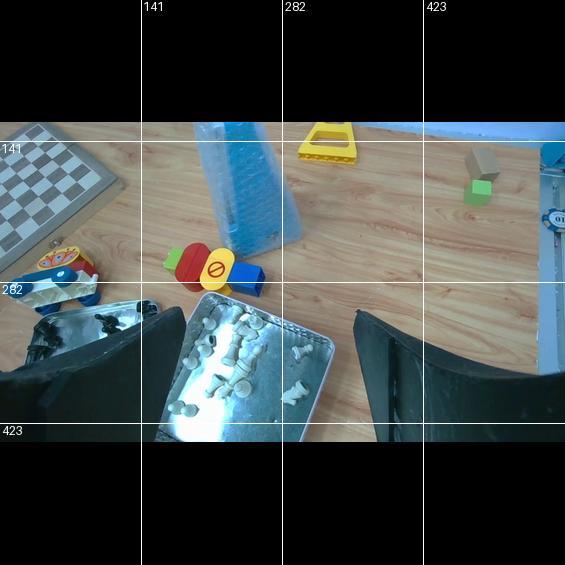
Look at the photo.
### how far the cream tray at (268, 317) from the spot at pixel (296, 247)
12.0 cm

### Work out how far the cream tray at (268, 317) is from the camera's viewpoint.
35.6 cm

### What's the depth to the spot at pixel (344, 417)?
32.2 cm

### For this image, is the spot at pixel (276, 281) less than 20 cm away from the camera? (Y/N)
N

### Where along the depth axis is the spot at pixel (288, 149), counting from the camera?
49.9 cm

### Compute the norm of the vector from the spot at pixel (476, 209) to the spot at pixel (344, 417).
34.5 cm

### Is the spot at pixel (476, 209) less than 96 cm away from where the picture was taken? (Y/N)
Y

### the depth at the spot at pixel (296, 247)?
41.8 cm

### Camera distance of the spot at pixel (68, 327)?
40.5 cm

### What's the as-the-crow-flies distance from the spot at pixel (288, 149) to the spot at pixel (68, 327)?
44.4 cm

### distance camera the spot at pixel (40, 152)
53.4 cm

